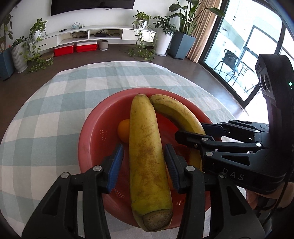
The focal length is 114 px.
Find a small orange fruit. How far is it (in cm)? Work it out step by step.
Pixel: (124, 133)
Edge pixels: (123, 142), (123, 119)
Apparent size = 142 - 119 = 23 px
Real size ≈ 3.3 cm
Distance = focal length · real size / apparent size = 114 · 3.3 / 23 = 16.4 cm
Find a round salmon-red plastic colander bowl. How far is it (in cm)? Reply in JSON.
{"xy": [88, 146], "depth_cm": 10.3}
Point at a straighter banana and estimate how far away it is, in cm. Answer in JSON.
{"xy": [145, 156], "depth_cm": 9.9}
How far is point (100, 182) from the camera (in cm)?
6.4
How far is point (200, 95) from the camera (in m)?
0.324
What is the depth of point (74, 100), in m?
0.205
